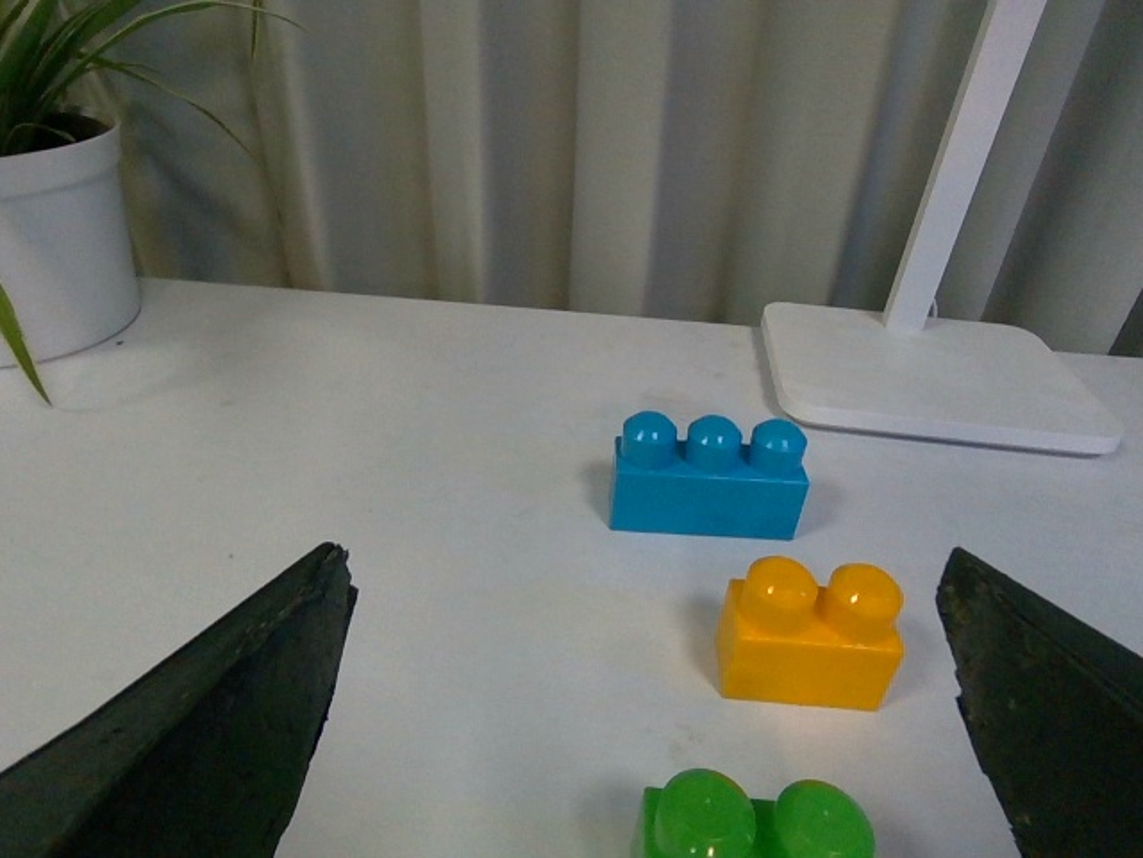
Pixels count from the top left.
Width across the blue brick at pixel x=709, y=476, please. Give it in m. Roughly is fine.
0.06 m
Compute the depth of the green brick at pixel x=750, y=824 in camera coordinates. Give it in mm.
194 mm
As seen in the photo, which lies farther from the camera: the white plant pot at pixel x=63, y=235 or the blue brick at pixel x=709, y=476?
the white plant pot
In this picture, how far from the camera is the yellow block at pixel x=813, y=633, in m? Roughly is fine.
0.27 m
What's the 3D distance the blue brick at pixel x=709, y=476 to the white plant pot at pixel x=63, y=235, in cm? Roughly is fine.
43 cm
